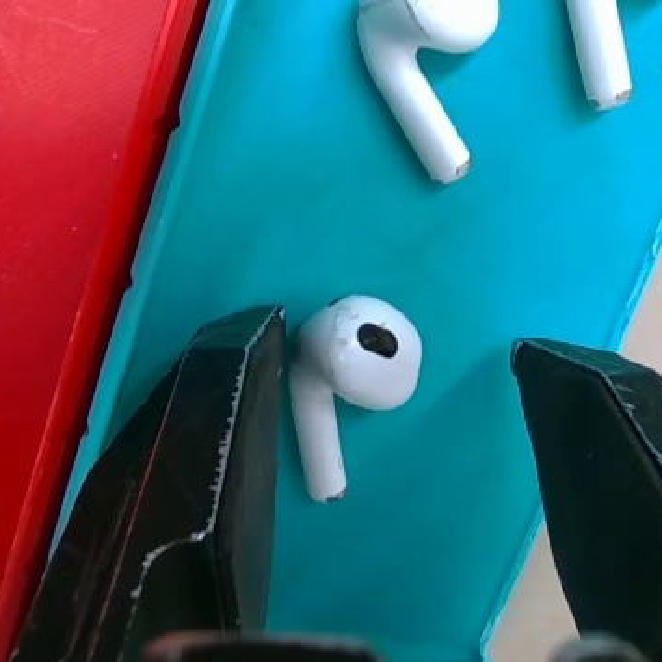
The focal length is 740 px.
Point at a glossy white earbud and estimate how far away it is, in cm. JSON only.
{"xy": [357, 354], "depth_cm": 9.5}
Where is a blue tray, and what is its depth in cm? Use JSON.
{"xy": [296, 201], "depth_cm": 9.6}
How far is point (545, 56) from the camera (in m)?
0.101
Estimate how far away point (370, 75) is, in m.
0.096
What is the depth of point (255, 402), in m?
0.078
